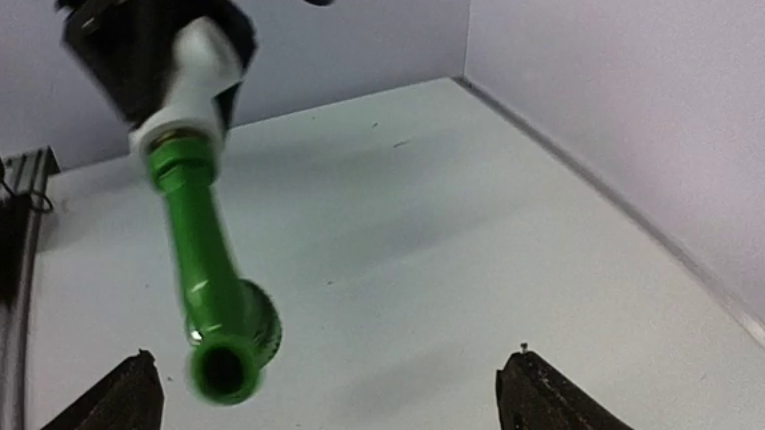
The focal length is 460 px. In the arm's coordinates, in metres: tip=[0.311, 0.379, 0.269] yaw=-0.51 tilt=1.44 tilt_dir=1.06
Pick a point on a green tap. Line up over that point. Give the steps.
Green tap: pixel (233, 326)
Spot straight below the gripper: below the image
Error right in the image ~ -0.032 m
Error up in the image ~ 0.031 m
Image right, in the arm's axes = (cos(yaw), sin(yaw)) = (cos(-0.51), sin(-0.51)) = (0.873, -0.488)
Image up, in the arm's axes = (-sin(yaw), cos(yaw)) = (0.488, 0.873)
Move = error right * image right + error up * image up = -0.032 * (0.873, -0.488) + 0.031 * (0.488, 0.873) = (-0.013, 0.043) m
Target = tip + move = (0.311, 0.379) + (-0.013, 0.043) = (0.298, 0.422) m
Length of the move = sqrt((-0.013)**2 + 0.043**2) = 0.045 m
Lined up before the move (within 0.02 m)? 0.045 >= 0.02, so no
